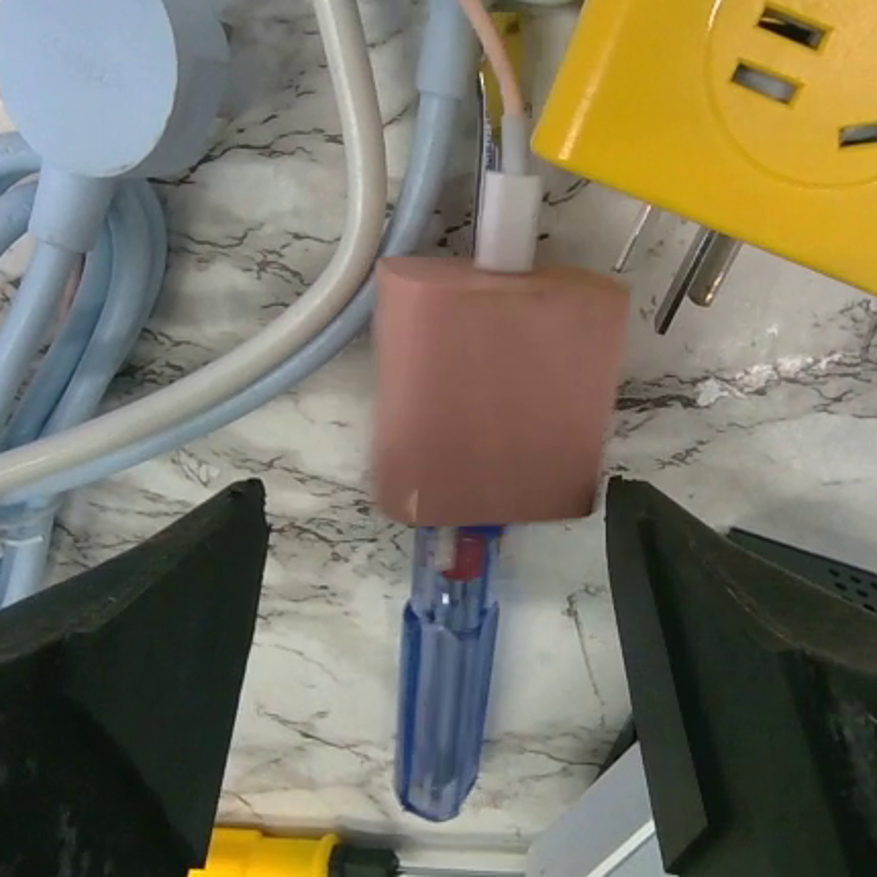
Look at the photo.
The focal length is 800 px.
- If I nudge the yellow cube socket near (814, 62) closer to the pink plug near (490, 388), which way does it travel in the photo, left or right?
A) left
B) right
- A) left
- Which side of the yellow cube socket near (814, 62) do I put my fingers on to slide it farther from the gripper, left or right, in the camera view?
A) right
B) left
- B) left
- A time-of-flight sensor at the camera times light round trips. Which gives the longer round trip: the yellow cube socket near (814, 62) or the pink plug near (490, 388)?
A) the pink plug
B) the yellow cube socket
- A) the pink plug
